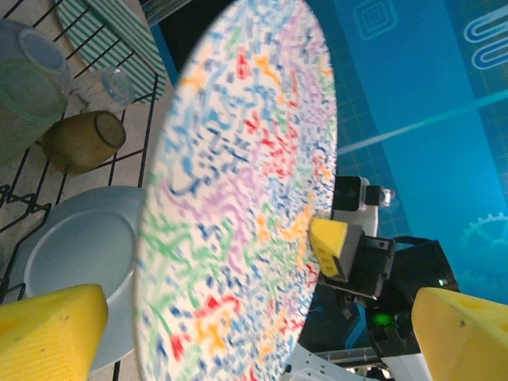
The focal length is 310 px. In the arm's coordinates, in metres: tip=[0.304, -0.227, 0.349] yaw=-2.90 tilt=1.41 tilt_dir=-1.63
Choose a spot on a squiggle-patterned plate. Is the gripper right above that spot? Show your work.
Squiggle-patterned plate: pixel (244, 171)
Where the gripper would land: (174, 321)
Gap right in the image ≈ 0.003 m
Gap up in the image ≈ 0.067 m
Image right, in the arm's axes = (cos(yaw), sin(yaw)) = (cos(-2.90), sin(-2.90)) = (-0.971, -0.239)
Image up, in the arm's axes = (-sin(yaw), cos(yaw)) = (0.239, -0.971)
Move = gap right · image right + gap up · image up = 0.003 · (-0.971, -0.239) + 0.067 · (0.239, -0.971) = (0.013, -0.066) m
Goal = tip + move = (0.304, -0.227) + (0.013, -0.066) = (0.317, -0.293) m
Distance to move = √(0.013² + (-0.066)²) = 0.067 m
Lined up (within 0.02 m)? 0.067 ≥ 0.02, so no
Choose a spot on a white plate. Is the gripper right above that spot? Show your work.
White plate: pixel (83, 245)
Where the gripper would land: (174, 321)
Gap right in the image ≈ 0.065 m (as if seen from straight overhead; perspective puts the point's pixel left of the landing spot)
Gap up in the image ≈ 0.131 m
Image right, in the arm's axes = (cos(yaw), sin(yaw)) = (cos(-2.90), sin(-2.90)) = (-0.971, -0.239)
Image up, in the arm's axes = (-sin(yaw), cos(yaw)) = (0.239, -0.971)
Move = gap right · image right + gap up · image up = 0.065 · (-0.971, -0.239) + 0.131 · (0.239, -0.971) = (-0.032, -0.143) m
Goal = tip + move = (0.304, -0.227) + (-0.032, -0.143) = (0.272, -0.370) m
Distance to move = √((-0.032)² + (-0.143)²) = 0.147 m
Lined up (within 0.02 m)? 0.147 ≥ 0.02, so no
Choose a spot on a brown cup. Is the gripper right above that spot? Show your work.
Brown cup: pixel (80, 142)
Where the gripper would land: (174, 321)
Gap right in the image ≈ 0.016 m (as if seen from straight overhead; perspective puts the point's pixel left of the landing spot)
Gap up in the image ≈ 0.253 m
Image right, in the arm's axes = (cos(yaw), sin(yaw)) = (cos(-2.90), sin(-2.90)) = (-0.971, -0.239)
Image up, in the arm's axes = (-sin(yaw), cos(yaw)) = (0.239, -0.971)
Move = gap right · image right + gap up · image up = 0.016 · (-0.971, -0.239) + 0.253 · (0.239, -0.971) = (0.045, -0.249) m
Goal = tip + move = (0.304, -0.227) + (0.045, -0.249) = (0.349, -0.476) m
Distance to move = √(0.045² + (-0.249)²) = 0.253 m
Lined up (within 0.02 m)? 0.253 ≥ 0.02, so no
